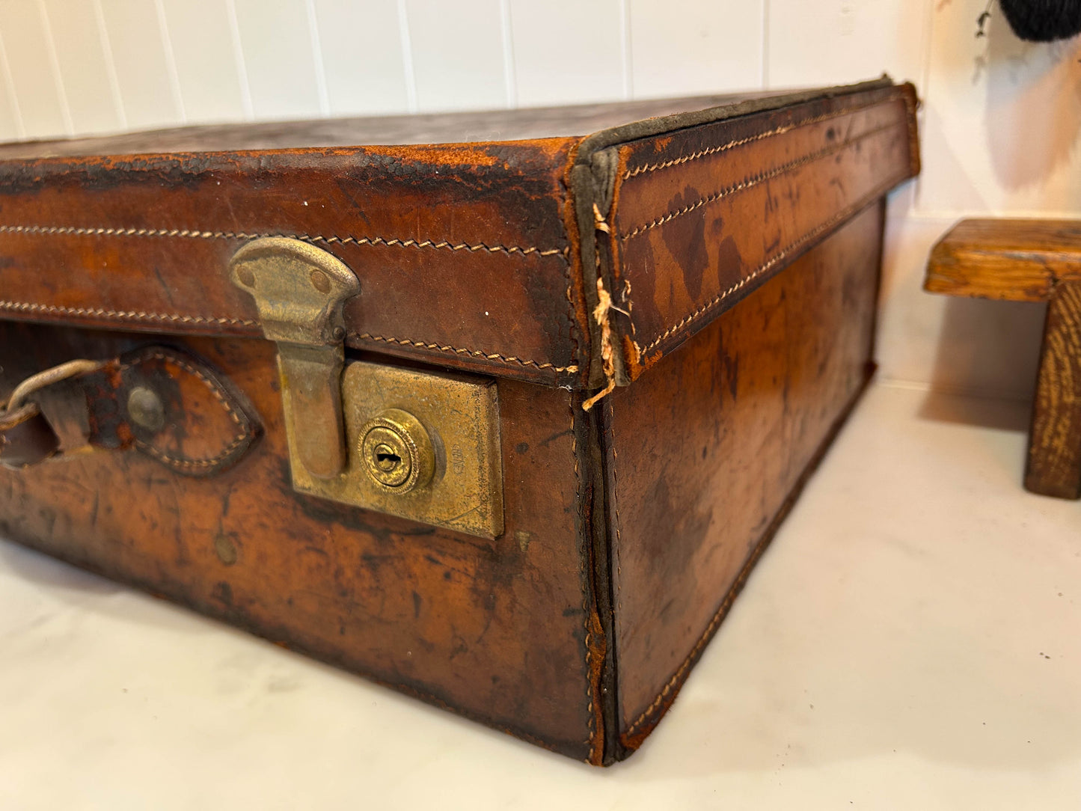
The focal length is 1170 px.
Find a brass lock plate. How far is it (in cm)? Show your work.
Position in the image: (418, 448)
Opposite edges: (343, 415), (500, 485)
Size in the image = √((500 - 343)² + (485 - 415)²) = 172 px
Actual size ≈ 4.3 cm
Depth = focal length · actual size / size in the image = 1170 · 4.3 / 172 = 29.2 cm
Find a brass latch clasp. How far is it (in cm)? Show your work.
Position in the image: (303, 339)
Opposite edges: (283, 237), (329, 477)
Size in the image = √((329 - 283)² + (477 - 237)²) = 244 px
Actual size ≈ 6.2 cm
Depth = focal length · actual size / size in the image = 1170 · 6.2 / 244 = 29.7 cm
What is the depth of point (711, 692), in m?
0.33
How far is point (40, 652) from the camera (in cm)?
36.8
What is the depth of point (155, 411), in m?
0.35
